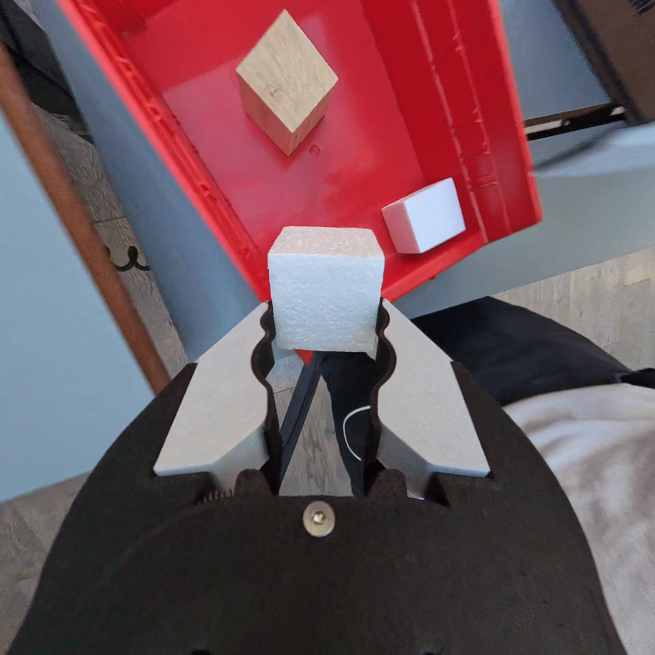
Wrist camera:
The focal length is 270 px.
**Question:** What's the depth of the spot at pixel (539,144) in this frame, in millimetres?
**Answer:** Close to 299 millimetres.

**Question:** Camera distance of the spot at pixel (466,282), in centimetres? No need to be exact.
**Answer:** About 33 centimetres.

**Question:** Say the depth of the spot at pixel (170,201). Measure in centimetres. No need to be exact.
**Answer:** Somewhere near 24 centimetres.

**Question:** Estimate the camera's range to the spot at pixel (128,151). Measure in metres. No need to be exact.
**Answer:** About 0.23 metres from the camera.

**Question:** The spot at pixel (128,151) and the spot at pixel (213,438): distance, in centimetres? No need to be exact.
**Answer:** It comes to 27 centimetres.

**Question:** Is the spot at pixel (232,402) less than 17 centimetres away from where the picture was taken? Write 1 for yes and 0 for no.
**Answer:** 1

